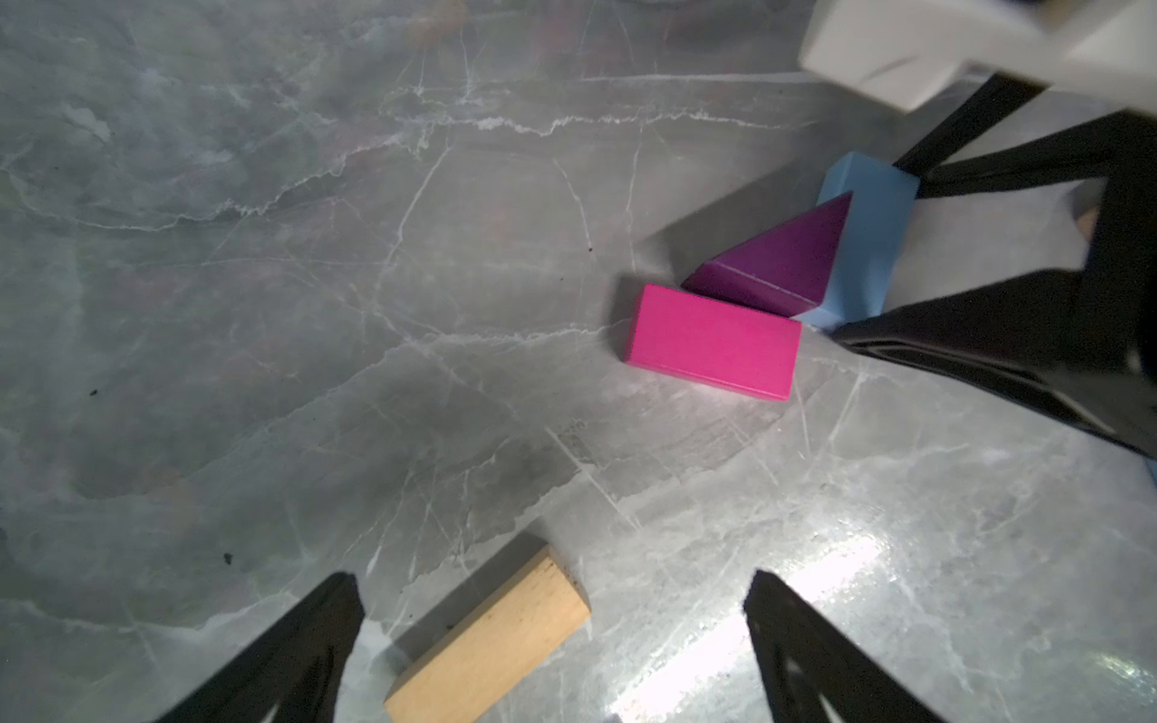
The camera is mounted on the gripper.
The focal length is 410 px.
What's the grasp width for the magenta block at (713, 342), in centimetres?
Looks like 2.9 centimetres.
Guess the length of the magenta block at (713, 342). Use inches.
It's about 2.4 inches long.
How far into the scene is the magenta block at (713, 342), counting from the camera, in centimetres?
Depth: 15.2 centimetres.
